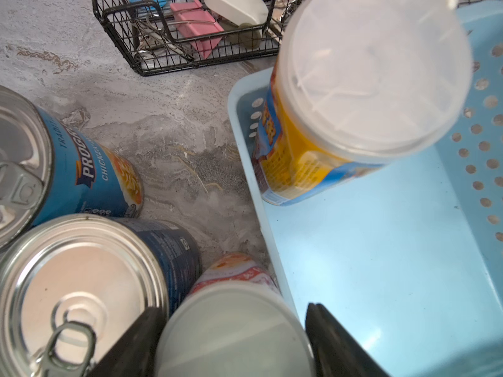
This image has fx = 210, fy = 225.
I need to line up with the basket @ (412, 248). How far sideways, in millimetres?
172 right
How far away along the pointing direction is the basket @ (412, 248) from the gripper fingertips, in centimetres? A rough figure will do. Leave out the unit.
10
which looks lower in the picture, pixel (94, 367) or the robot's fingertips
pixel (94, 367)
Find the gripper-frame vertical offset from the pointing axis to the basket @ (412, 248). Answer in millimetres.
48 down
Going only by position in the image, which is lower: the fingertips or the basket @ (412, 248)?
the fingertips
